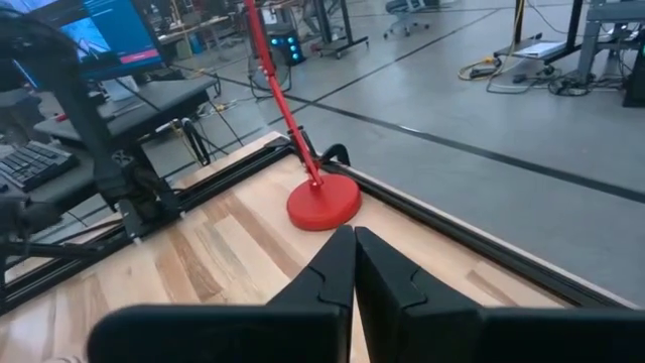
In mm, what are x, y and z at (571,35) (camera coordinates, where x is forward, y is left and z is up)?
(2660, -2049, 1214)

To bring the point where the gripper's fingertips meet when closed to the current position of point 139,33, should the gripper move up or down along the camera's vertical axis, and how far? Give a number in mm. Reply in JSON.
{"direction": "up", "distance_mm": 412}

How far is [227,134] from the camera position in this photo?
3378 millimetres

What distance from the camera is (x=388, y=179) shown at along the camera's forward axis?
7.002 feet

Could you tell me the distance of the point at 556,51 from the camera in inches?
107.78

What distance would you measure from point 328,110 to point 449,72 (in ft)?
4.393

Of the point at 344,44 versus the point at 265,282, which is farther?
the point at 344,44

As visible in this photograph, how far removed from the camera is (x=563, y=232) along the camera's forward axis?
1.495m

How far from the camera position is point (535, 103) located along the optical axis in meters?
2.484

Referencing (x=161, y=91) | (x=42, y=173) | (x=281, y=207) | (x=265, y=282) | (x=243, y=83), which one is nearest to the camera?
(x=265, y=282)

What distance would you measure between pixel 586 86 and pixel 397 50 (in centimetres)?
240.9

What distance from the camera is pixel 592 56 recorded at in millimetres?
2372

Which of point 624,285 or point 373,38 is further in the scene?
point 373,38

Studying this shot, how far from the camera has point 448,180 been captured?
6.533 ft

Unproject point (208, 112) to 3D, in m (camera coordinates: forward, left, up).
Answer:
(4.061, 1.429, 0.884)

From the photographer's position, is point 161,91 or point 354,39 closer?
point 161,91

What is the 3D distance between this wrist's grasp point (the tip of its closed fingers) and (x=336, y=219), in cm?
47.7

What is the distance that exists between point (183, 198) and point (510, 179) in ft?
5.828

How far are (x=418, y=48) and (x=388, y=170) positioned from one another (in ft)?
9.116

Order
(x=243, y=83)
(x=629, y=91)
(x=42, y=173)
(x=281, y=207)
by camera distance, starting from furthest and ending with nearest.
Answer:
(x=243, y=83) → (x=629, y=91) → (x=42, y=173) → (x=281, y=207)

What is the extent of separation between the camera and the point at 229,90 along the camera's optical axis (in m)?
4.744

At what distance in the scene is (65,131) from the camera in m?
1.092

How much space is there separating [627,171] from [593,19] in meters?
1.115

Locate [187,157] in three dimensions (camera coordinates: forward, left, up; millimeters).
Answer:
(3011, 1246, 237)

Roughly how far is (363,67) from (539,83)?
81.62 inches

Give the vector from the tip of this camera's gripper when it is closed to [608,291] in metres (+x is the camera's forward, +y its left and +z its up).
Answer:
(0.272, -0.325, -0.109)

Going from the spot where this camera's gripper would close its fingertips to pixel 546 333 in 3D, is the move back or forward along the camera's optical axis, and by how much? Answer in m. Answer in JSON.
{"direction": "back", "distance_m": 0.074}
